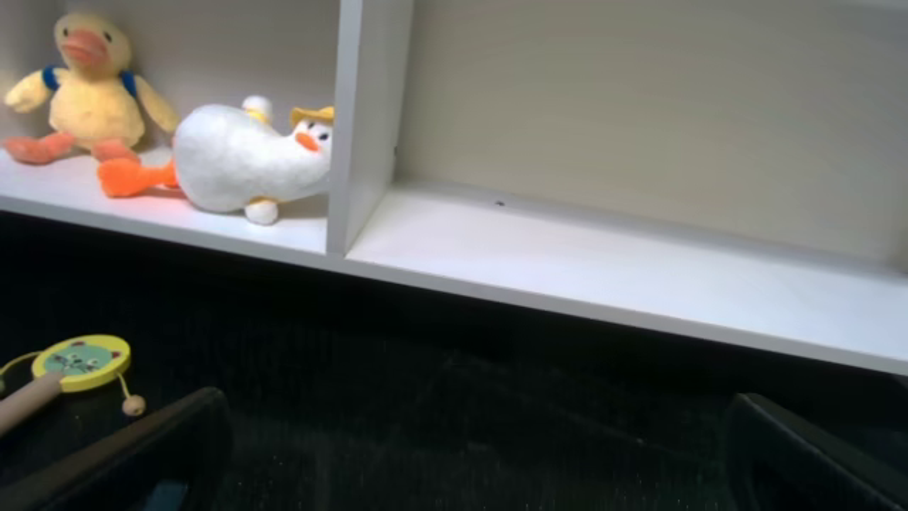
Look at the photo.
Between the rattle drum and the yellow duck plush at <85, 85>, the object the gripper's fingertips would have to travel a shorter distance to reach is the rattle drum.
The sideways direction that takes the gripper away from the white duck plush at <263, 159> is right.
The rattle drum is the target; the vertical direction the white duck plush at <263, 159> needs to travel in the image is down.
